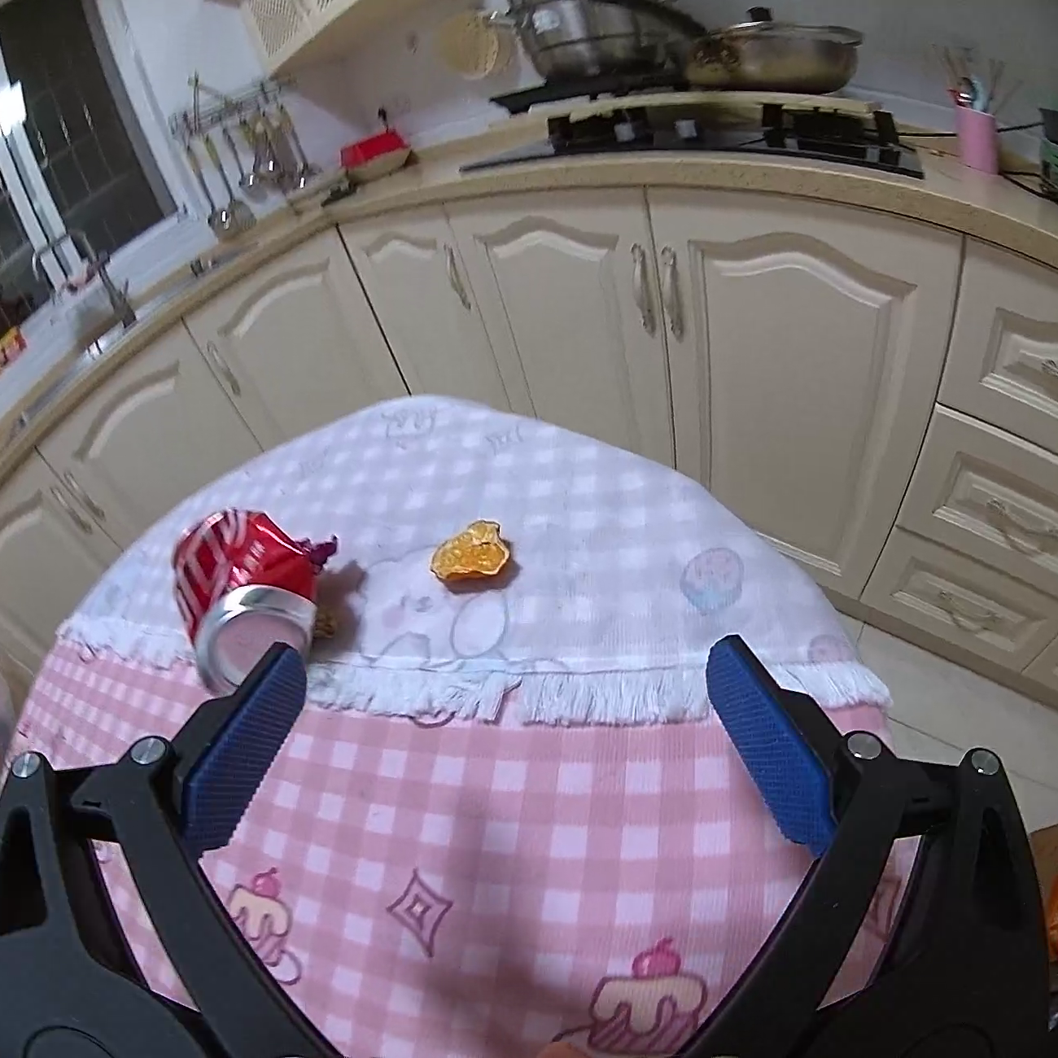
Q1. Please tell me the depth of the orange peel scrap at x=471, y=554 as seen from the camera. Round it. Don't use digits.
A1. twenty-three centimetres

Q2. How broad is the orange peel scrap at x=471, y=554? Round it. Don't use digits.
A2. four centimetres

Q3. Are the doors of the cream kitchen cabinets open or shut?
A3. They are shut.

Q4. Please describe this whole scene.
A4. A gripper with two blue-padded fingers reaches over a small table draped in checked pink and white cloth, where some rubbish is lying. Behind it is a kitchen with cream cabinets, a long counter and a black gas hob. Pans stand near the hob, and utensils hang by the window on the left.

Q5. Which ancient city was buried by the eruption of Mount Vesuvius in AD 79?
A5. Pompeii

